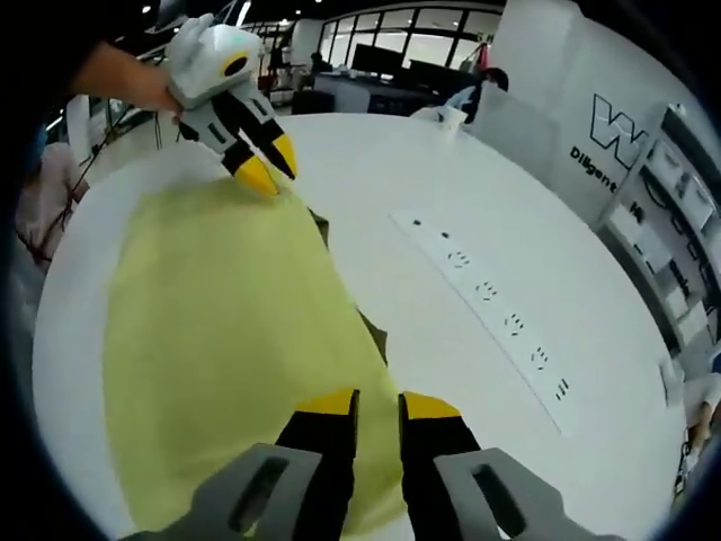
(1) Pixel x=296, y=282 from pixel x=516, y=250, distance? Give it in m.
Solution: 0.260 metres.
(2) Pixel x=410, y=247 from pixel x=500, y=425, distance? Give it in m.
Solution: 0.173 metres.
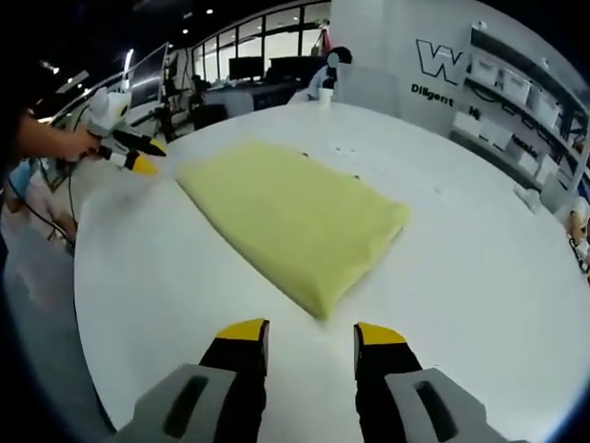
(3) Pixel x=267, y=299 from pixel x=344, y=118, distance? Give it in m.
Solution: 0.684 metres.
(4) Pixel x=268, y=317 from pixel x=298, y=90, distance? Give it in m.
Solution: 2.517 metres.
